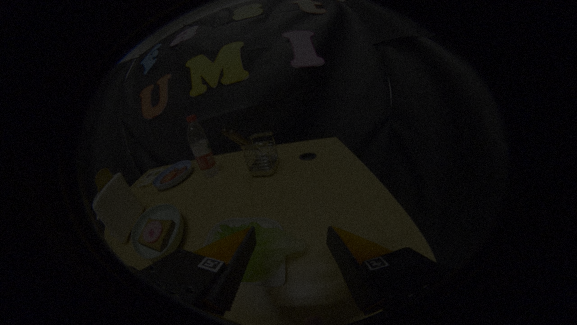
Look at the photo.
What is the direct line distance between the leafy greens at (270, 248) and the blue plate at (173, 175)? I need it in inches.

20.9 inches

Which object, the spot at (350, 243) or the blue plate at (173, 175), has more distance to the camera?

the blue plate at (173, 175)

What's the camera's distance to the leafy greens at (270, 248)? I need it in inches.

6.4 inches

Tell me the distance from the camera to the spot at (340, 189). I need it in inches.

12.0 inches

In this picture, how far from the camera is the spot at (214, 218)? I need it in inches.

10.5 inches

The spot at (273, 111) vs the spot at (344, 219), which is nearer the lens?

the spot at (344, 219)

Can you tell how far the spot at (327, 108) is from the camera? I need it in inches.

26.5 inches

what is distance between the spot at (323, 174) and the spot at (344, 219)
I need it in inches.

6.3 inches

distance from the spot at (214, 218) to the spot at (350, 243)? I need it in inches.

11.2 inches

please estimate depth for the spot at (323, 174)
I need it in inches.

14.5 inches

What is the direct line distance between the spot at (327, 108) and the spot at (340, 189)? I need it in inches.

21.3 inches

